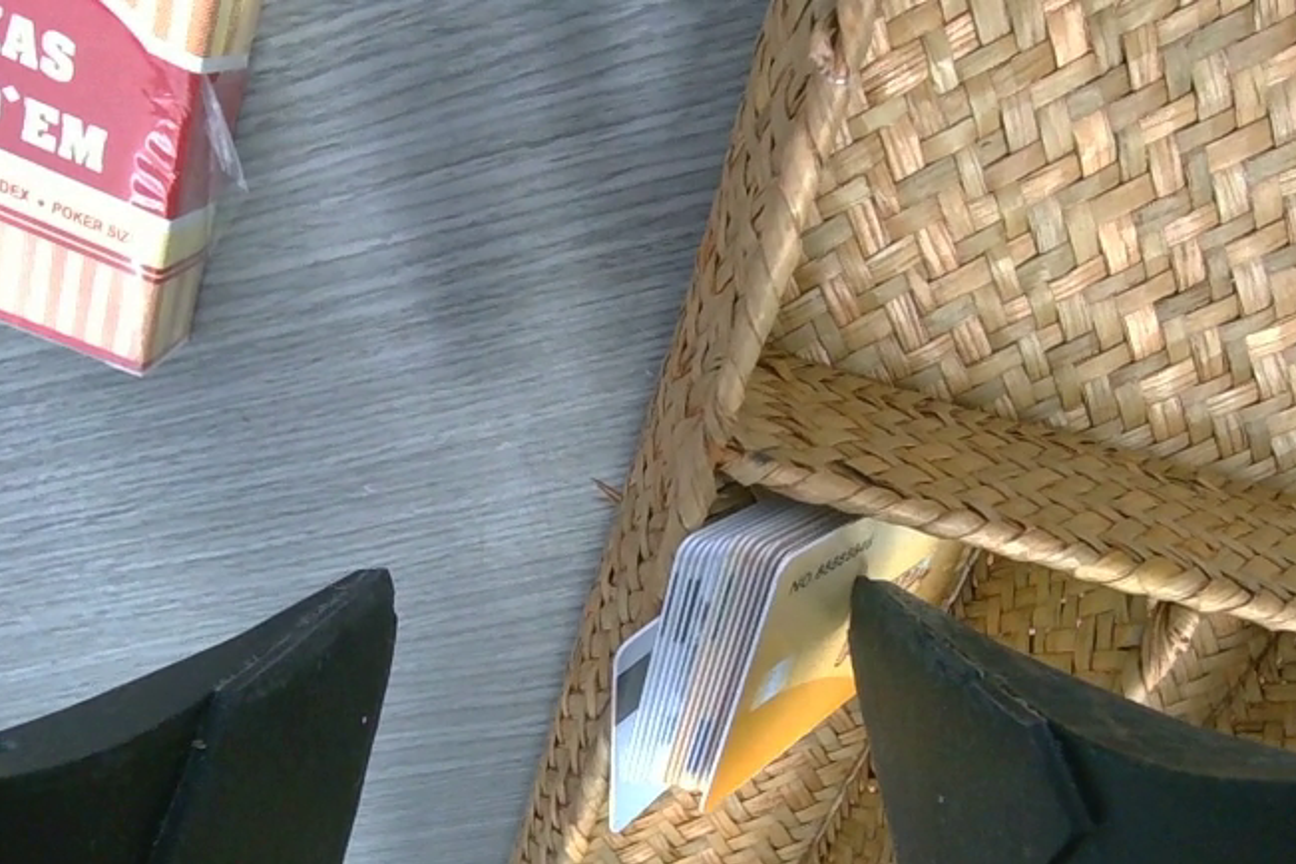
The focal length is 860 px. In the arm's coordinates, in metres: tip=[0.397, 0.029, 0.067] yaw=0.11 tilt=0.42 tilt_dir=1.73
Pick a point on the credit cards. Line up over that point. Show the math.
Credit cards: at (747, 642)
Spot straight below the gripper: (616, 557)
Offset right in the picture ≈ 0.021 m
Offset up in the picture ≈ 0.002 m
Picture right, in the arm's axes = (cos(yaw), sin(yaw)) = (cos(0.11), sin(0.11)) = (0.994, 0.110)
Picture up, in the arm's axes = (-sin(yaw), cos(yaw)) = (-0.110, 0.994)
Move = offset right × picture right + offset up × picture up = 0.021 × (0.994, 0.110) + 0.002 × (-0.110, 0.994) = (0.021, 0.004) m
New position = tip + move = (0.397, 0.029) + (0.021, 0.004) = (0.418, 0.033) m
Length of the move = √(0.021² + 0.004²) = 0.021 m
Already lined up (within 0.02 m)? 0.021 ≥ 0.02, so no
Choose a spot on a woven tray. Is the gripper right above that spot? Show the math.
Woven tray: at (1185, 239)
Spot straight below the gripper: (616, 557)
Offset right in the picture ≈ 0.110 m
Offset up in the picture ≈ 0.051 m
Picture right, in the arm's axes = (cos(yaw), sin(yaw)) = (cos(0.11), sin(0.11)) = (0.994, 0.110)
Picture up, in the arm's axes = (-sin(yaw), cos(yaw)) = (-0.110, 0.994)
Move = offset right × picture right + offset up × picture up = 0.110 × (0.994, 0.110) + 0.051 × (-0.110, 0.994) = (0.104, 0.063) m
New position = tip + move = (0.397, 0.029) + (0.104, 0.063) = (0.501, 0.092) m
Length of the move = √(0.104² + 0.063²) = 0.122 m
Lined up (within 0.02 m)? 0.122 ≥ 0.02, so no
